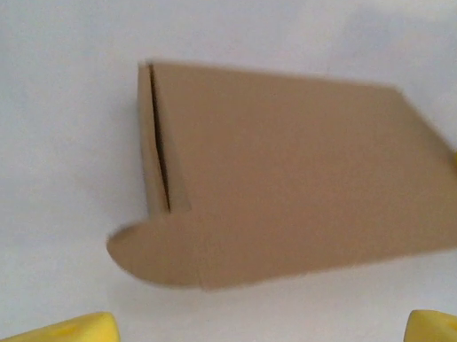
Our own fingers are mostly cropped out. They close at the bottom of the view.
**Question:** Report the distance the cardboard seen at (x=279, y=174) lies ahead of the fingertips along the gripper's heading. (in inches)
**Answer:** 5.8

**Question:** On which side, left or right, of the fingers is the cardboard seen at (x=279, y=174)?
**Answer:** right

